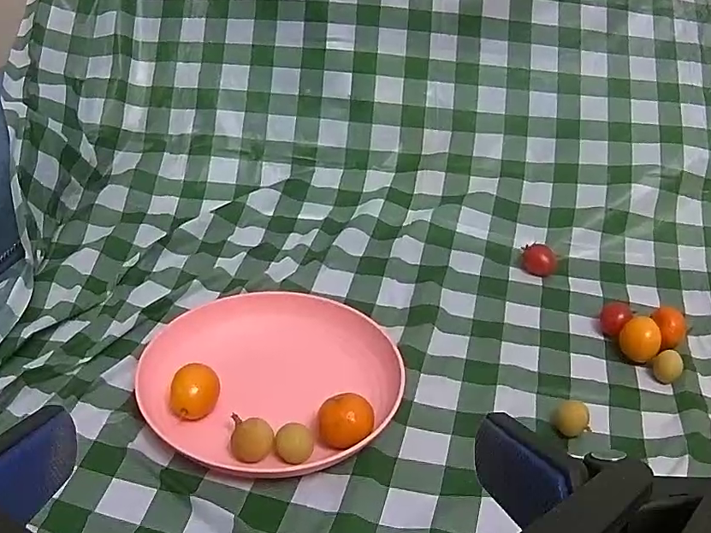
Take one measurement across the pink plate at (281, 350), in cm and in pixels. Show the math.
Actual size: about 19.8 cm
Edges: (134, 384), (404, 384)
Apparent size = 404 - 134 = 270 px
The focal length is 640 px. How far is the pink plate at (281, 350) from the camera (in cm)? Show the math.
Distance from the camera = focal length * actual size / apparent size = 640 * 19.8 / 270 = 46.9 cm
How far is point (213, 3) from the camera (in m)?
0.745
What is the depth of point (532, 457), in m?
0.102
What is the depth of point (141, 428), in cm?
44.9
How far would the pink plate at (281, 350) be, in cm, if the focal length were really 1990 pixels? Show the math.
Distance from the camera = focal length * actual size / apparent size = 1990 * 19.8 / 270 = 145.9 cm
